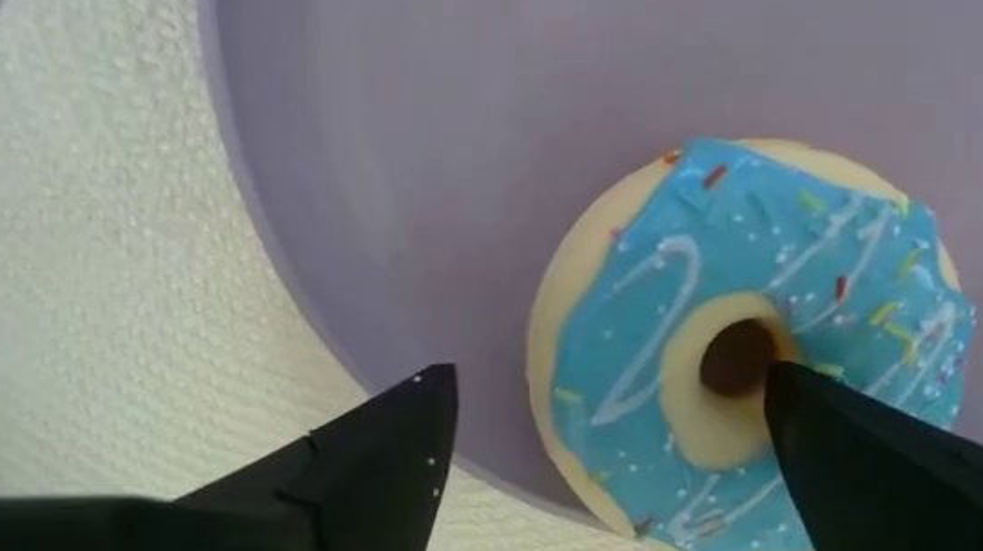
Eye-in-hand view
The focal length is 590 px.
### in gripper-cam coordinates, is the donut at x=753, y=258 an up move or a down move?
up

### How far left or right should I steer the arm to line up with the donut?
right 0.8 inches

